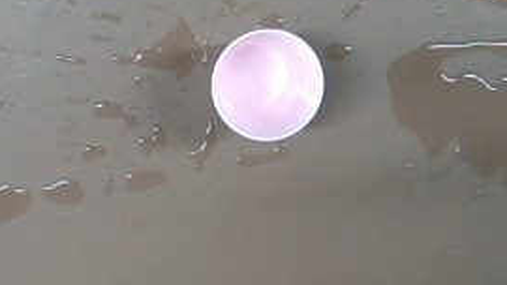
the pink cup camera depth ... 518 millimeters
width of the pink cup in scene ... 77 millimeters
